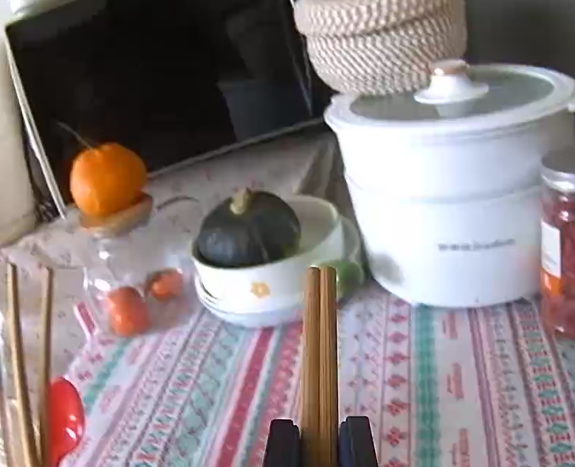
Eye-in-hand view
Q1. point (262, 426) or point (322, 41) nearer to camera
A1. point (262, 426)

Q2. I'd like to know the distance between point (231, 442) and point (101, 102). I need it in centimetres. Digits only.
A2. 43.2

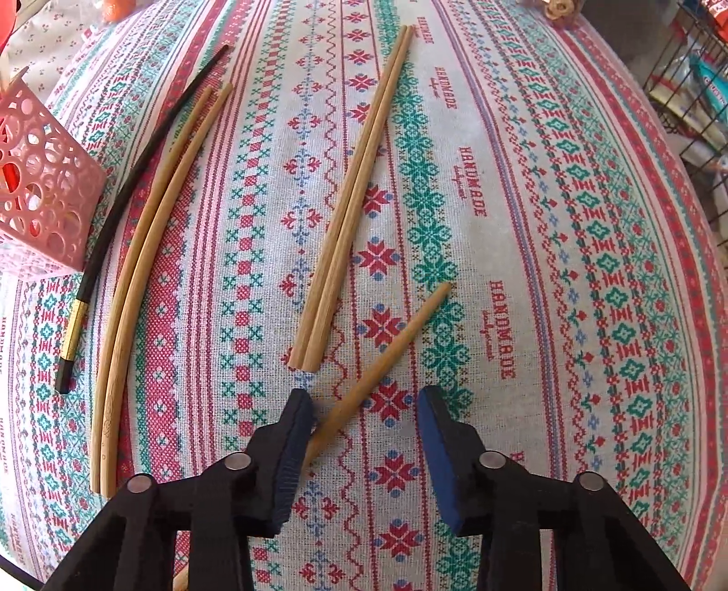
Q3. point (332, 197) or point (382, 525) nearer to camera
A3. point (382, 525)

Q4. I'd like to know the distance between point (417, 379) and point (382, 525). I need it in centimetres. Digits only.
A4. 6.1

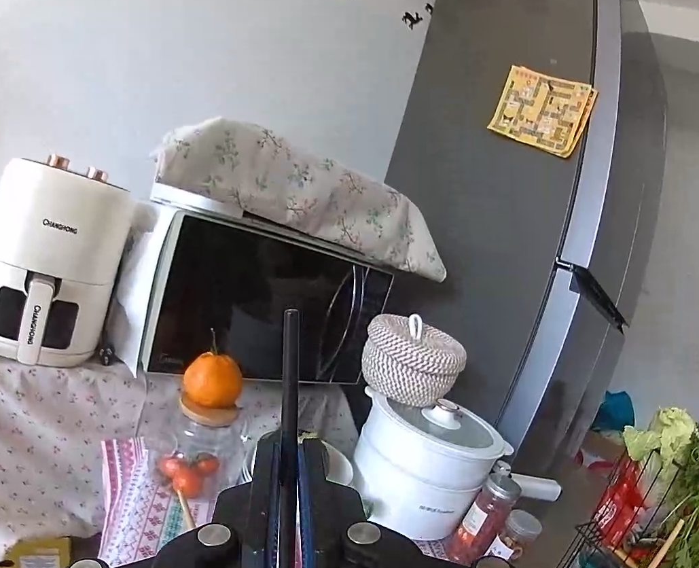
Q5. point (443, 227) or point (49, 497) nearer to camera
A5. point (49, 497)

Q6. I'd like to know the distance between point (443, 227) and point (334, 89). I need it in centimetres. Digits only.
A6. 46.4

